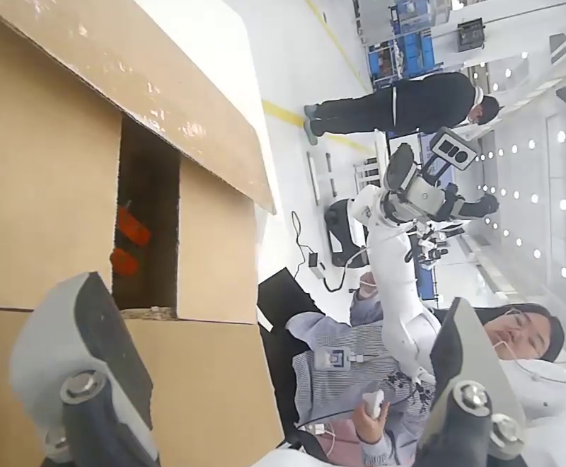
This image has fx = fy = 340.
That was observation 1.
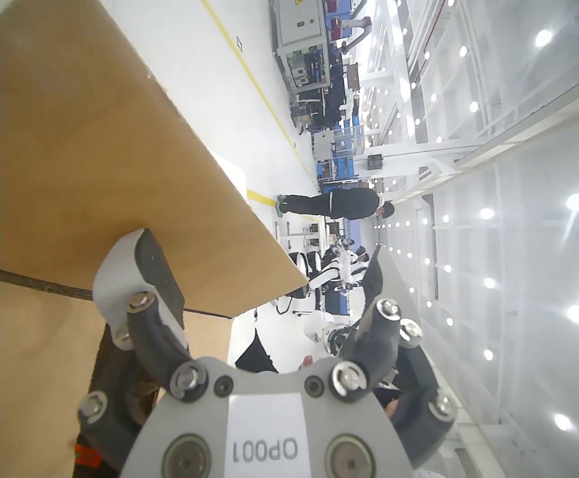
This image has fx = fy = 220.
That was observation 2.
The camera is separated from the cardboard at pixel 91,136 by 69 mm.
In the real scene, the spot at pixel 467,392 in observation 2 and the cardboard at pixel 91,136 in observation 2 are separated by 8218 mm, point to point.
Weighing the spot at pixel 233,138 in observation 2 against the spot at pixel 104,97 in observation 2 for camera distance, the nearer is the spot at pixel 104,97 in observation 2.
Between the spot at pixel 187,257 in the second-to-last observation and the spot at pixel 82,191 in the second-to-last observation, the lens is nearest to the spot at pixel 82,191 in the second-to-last observation.
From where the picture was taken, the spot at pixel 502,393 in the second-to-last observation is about 76 mm away.
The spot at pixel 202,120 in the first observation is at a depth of 320 mm.
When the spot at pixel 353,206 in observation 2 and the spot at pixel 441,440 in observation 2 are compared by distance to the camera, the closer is the spot at pixel 441,440 in observation 2.
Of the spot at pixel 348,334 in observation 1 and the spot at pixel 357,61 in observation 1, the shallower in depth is the spot at pixel 348,334 in observation 1.
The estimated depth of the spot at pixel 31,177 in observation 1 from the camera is 176 mm.
